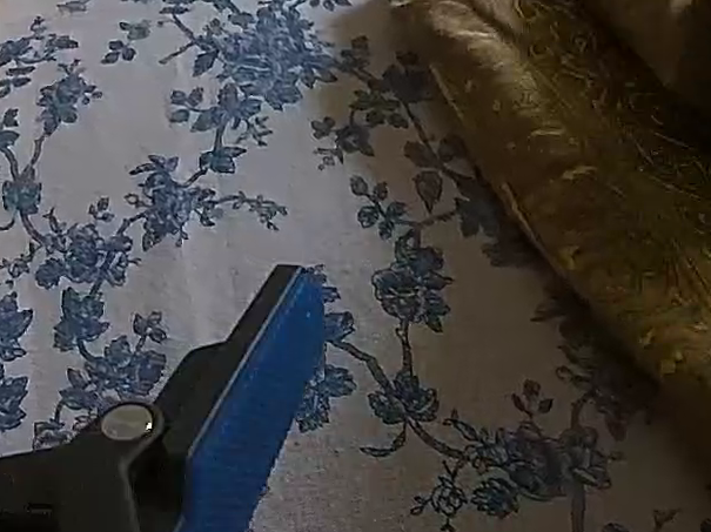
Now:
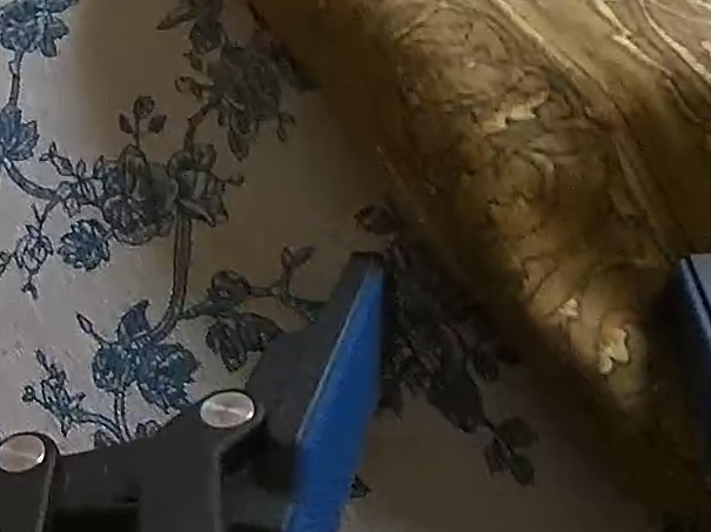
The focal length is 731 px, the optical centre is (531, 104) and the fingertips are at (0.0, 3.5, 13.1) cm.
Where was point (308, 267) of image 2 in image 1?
[673, 523]
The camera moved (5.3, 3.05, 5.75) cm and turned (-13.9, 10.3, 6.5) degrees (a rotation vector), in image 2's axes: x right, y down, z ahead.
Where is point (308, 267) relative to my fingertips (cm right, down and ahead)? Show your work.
In image 1: (673, 523)
Lens distortion: too large to triangulate
Depth by eye: about 12.3 cm
Right of the camera: about -4.0 cm
Down from the camera: about 2.9 cm
Offset = (right, down, depth) - fingertips = (-4.0, 2.9, 12.3) - (0.0, 3.5, 13.1) = (-4.0, -0.6, -0.8) cm
Between the fingers? maybe
